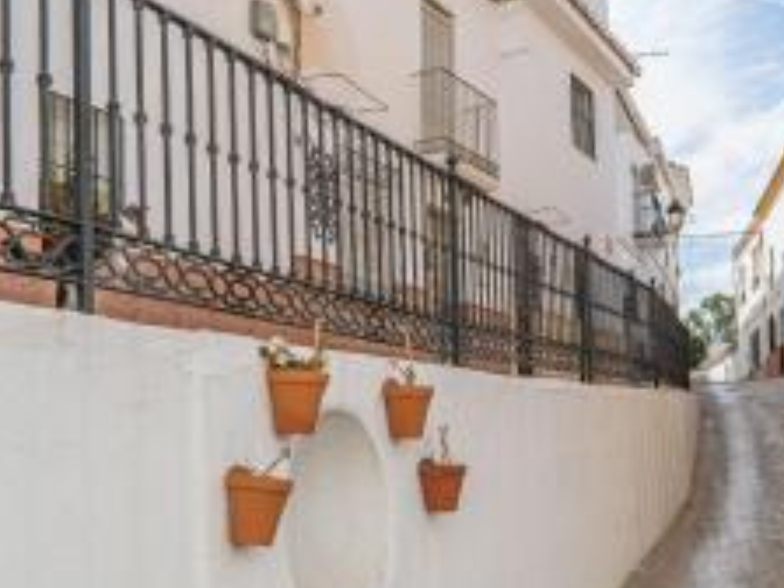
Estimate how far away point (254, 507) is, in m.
3.663
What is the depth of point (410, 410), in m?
4.857
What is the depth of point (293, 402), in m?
3.934
